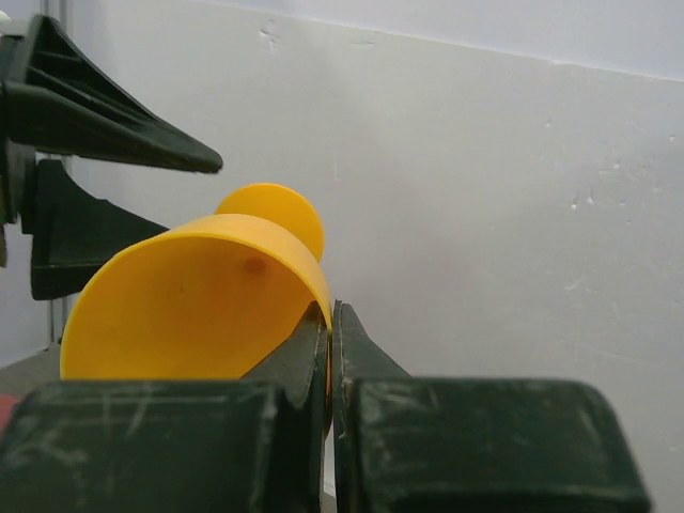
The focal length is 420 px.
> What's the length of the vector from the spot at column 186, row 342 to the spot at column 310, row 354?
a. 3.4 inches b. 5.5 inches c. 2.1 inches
a
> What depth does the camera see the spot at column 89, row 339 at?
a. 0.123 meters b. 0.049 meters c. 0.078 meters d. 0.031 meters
a
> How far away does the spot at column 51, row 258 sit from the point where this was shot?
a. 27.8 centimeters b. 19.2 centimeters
b
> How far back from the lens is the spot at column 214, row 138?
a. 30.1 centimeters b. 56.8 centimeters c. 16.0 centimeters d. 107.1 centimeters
b
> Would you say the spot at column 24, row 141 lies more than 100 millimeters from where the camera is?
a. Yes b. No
a
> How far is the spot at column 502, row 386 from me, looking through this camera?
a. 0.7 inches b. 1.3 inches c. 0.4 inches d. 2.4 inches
b
